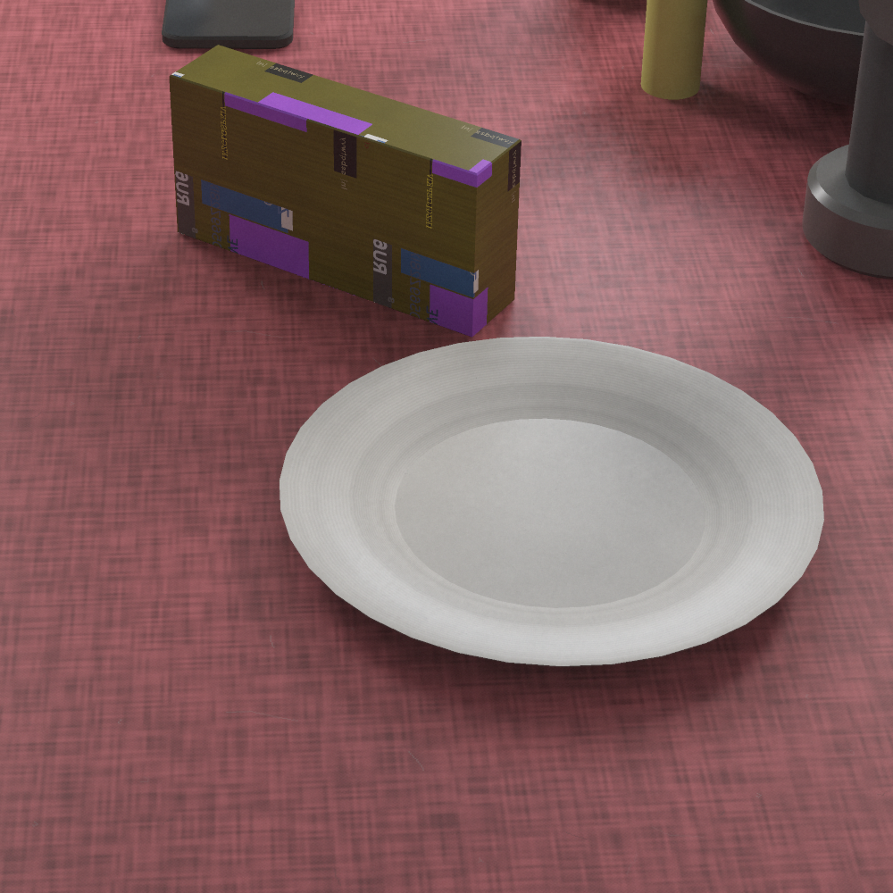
<question>does the box at pixel (346, 187) sit closer to the lens than pixel (62, 667) does
(yes/no)</question>
<answer>no</answer>
<question>Find the depth of the plate at pixel (551, 501). [centimeters] No need to be exact.</question>
<answer>106 cm</answer>
<question>Report the depth value at pixel (880, 234). [centimeters] No need to be exact.</question>
<answer>120 cm</answer>
<question>Find the depth of pixel (278, 162). [centimeters] No need to be exact.</question>
<answer>118 cm</answer>
<question>i need the depth for pixel (217, 617)
[centimeters] No need to be exact.</question>
<answer>100 cm</answer>
<question>Does the gap between the lens and pixel (106, 453) exceed 70 cm? (yes/no)</question>
<answer>yes</answer>
<question>Say the depth of pixel (790, 280). [centimeters] No need to be exact.</question>
<answer>122 cm</answer>
